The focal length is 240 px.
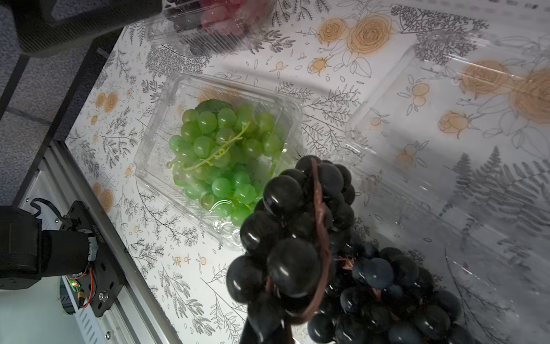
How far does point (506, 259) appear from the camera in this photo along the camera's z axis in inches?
8.56

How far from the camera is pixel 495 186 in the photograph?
0.232 m

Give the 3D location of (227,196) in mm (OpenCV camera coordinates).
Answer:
(-55, 27, 272)

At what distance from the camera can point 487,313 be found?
0.700ft

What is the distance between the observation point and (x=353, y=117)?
0.298 meters

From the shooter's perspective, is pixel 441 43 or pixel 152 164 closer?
pixel 441 43

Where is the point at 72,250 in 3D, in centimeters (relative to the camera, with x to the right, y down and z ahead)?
(-32.5, 11.7, 35.5)

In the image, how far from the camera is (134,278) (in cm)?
35.7

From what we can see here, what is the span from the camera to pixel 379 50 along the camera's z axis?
309mm

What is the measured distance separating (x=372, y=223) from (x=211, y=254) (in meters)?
0.207

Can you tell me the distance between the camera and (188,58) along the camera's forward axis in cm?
45.4

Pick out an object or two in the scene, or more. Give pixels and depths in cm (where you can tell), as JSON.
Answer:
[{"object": "black grapes", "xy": [288, 241]}, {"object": "red grapes", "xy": [225, 1], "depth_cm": 34.6}]

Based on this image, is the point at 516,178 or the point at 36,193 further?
the point at 36,193

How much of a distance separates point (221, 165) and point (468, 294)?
0.854 feet

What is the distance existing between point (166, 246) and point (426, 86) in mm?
387

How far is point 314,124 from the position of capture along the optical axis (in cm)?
31.3

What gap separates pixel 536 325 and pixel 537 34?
0.801ft

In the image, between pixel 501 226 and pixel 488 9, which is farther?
pixel 488 9
